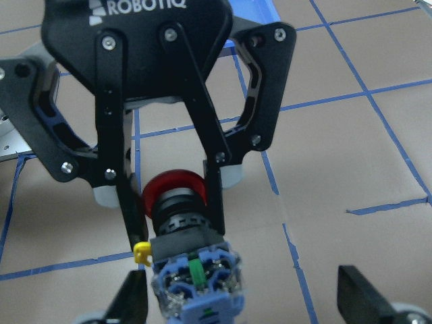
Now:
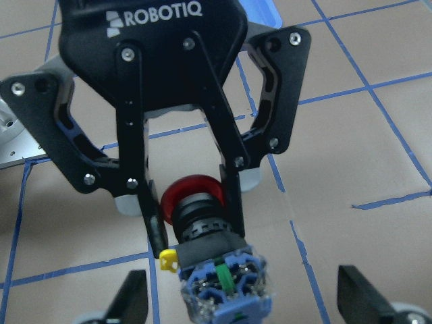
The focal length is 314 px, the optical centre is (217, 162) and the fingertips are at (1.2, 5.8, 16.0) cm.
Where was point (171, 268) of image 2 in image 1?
[146, 261]
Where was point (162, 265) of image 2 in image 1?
[136, 258]
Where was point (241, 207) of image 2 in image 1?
[221, 204]
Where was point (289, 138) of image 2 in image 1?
[272, 135]
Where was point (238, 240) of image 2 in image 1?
[215, 236]
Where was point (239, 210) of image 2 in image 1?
[220, 207]
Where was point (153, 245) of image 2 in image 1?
[130, 238]
